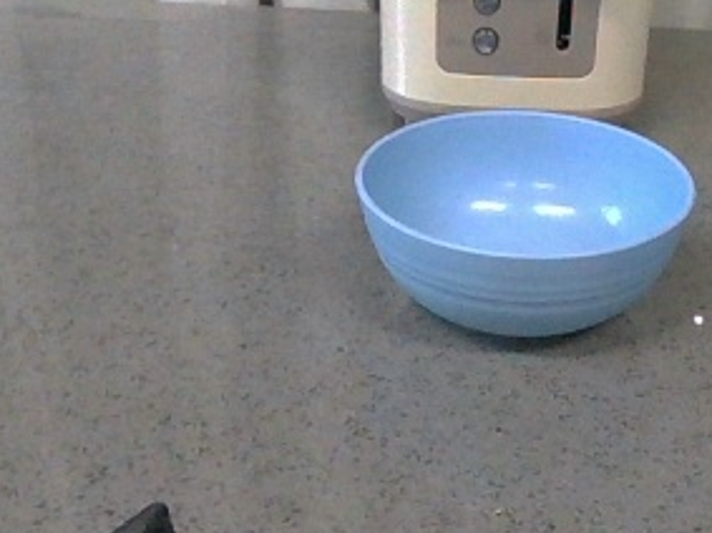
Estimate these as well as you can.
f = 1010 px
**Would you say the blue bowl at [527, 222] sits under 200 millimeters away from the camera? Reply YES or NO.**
NO.

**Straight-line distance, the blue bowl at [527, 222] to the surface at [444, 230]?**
~38 millimeters

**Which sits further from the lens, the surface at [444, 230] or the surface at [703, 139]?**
The surface at [703, 139] lies farther out.

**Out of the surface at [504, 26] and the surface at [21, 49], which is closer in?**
The surface at [504, 26], I think.

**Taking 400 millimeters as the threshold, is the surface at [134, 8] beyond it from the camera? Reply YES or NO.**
YES.

